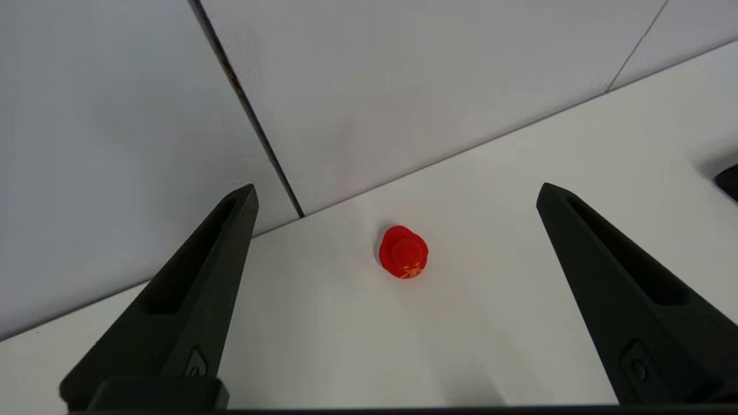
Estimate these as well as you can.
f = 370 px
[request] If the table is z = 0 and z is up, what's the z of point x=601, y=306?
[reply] Around 10 inches.
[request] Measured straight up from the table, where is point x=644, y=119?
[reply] Around 0 inches.
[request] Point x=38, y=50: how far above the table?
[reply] Around 10 inches.
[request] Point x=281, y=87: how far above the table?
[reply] Around 7 inches.
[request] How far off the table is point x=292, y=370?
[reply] Around 0 inches.
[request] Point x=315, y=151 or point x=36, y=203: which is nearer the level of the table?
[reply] Point x=315, y=151.
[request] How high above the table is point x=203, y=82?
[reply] Around 8 inches.
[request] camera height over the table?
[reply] Around 14 inches.
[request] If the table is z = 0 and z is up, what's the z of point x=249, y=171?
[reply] Around 4 inches.
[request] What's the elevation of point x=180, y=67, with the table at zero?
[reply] Around 8 inches.
